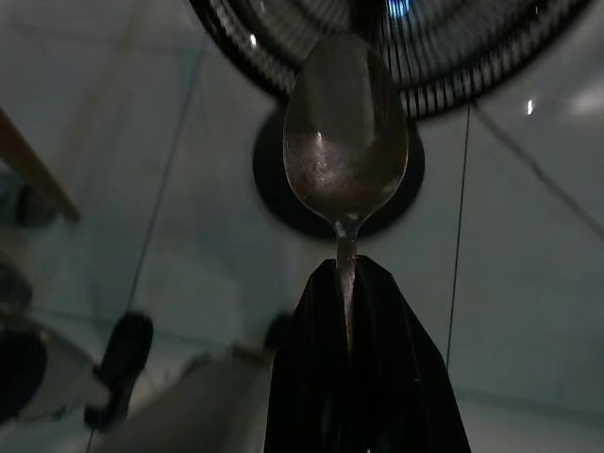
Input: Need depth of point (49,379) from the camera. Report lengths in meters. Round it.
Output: 0.41 meters or so.
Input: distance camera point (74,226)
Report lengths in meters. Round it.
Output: Looks like 0.71 meters.
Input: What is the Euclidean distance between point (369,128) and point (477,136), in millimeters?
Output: The distance is about 703 millimeters.
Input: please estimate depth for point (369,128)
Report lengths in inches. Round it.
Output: 5 inches or so.
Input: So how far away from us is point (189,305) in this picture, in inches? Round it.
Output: About 26 inches from the camera.
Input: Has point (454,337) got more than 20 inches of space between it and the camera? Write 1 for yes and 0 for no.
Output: 1
